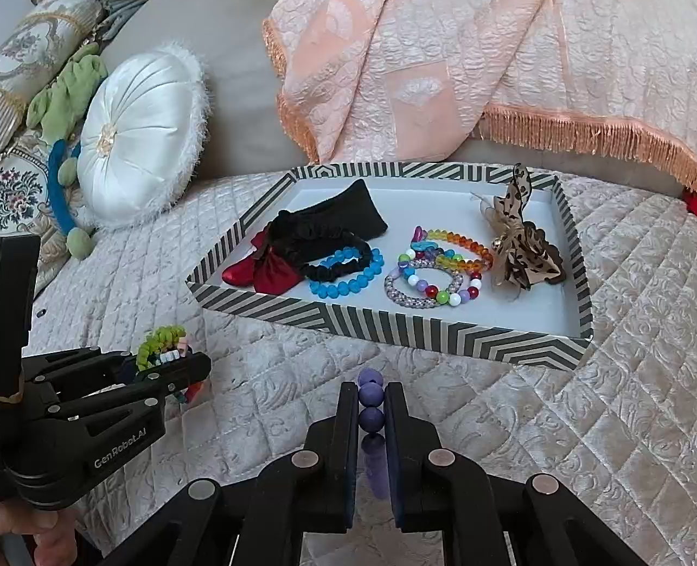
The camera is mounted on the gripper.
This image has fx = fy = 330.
the point at [567, 131] vs the point at [513, 390] depth delta: 146 mm
sensor-to-point at [560, 361] distance: 178 mm
Distance (the point at [497, 262], the point at [560, 361]): 89 mm
the point at [99, 458]/the point at [140, 188] closer to camera: the point at [99, 458]
the point at [497, 262] vs the point at [447, 510] closest: the point at [447, 510]
Euclidean distance the point at [513, 390] to the point at [567, 131]: 350 mm
